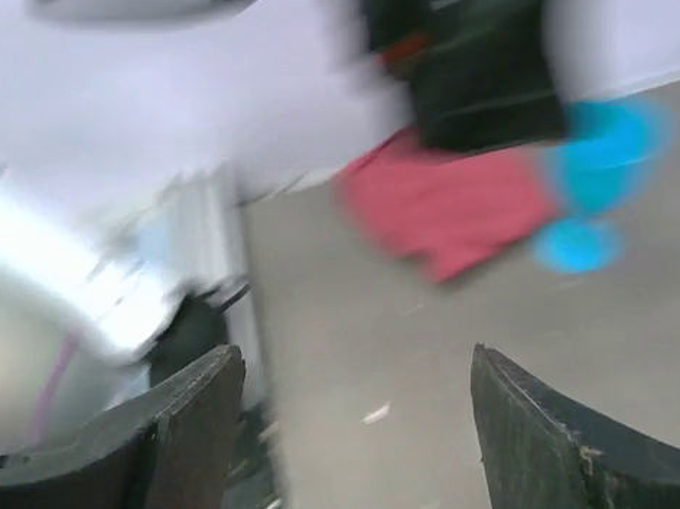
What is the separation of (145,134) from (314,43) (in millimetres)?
233

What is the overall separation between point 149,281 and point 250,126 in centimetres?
33.6

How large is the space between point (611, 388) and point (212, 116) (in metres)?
0.538

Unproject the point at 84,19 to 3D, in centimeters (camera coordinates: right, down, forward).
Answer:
(-25.7, -23.6, 59.3)

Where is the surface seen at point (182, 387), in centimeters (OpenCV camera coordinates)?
(-3.1, 2.6, 11.0)

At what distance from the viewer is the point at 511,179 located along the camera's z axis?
2.087ft

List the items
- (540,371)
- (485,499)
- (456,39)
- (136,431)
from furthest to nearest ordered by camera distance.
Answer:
(540,371), (485,499), (456,39), (136,431)

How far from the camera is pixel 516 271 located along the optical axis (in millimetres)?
597

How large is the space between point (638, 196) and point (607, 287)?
5.20 inches

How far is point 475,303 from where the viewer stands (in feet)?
1.911

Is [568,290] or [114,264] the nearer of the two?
[114,264]

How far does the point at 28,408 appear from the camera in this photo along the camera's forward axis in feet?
1.964

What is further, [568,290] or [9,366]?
[9,366]

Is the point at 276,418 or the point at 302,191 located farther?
the point at 302,191

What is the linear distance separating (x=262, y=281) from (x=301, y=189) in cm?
14.0

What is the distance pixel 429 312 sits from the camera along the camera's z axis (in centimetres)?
58.6

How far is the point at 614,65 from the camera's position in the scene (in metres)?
0.758

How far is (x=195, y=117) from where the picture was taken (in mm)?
704

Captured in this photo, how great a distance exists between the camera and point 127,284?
1.419 feet

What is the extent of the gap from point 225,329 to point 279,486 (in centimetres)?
15.1

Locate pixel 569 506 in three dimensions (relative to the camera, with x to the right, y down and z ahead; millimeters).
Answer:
(33, 36, 77)

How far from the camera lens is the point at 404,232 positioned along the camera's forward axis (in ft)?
2.030

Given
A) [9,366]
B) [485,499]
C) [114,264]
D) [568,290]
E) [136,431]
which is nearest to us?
[136,431]
